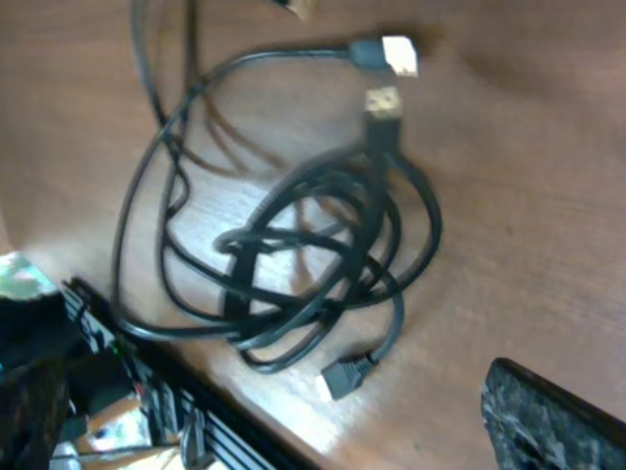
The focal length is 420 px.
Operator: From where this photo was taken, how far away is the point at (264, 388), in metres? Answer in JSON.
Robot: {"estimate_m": 0.347}
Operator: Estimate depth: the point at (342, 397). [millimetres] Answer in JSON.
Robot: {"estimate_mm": 270}
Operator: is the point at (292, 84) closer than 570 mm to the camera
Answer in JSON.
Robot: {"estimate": true}
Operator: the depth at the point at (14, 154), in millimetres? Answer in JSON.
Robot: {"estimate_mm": 628}
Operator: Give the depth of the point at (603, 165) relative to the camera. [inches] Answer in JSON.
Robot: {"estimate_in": 6.3}
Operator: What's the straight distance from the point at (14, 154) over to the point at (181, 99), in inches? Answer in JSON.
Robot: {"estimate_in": 19.4}
